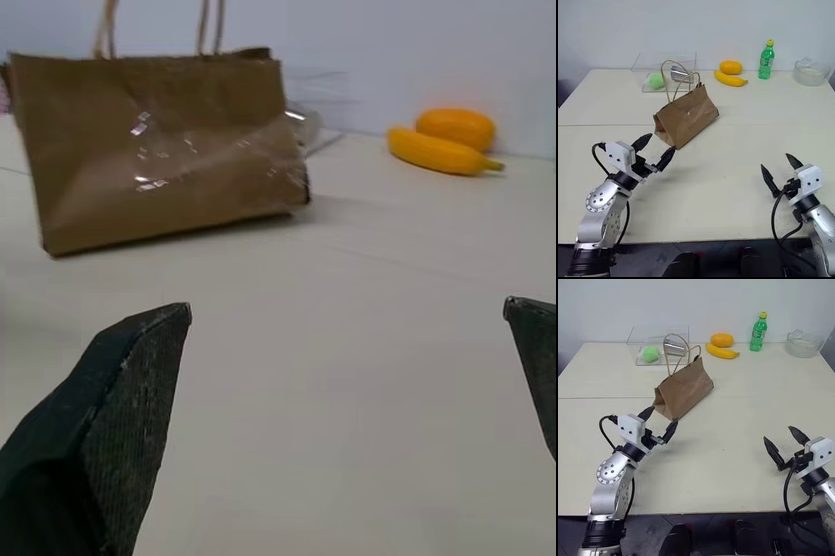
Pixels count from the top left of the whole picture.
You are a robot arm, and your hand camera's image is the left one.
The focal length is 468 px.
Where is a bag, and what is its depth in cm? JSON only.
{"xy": [155, 144], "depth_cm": 35.8}
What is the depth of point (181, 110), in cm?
36.3
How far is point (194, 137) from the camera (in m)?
0.369
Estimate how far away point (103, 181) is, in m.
0.343
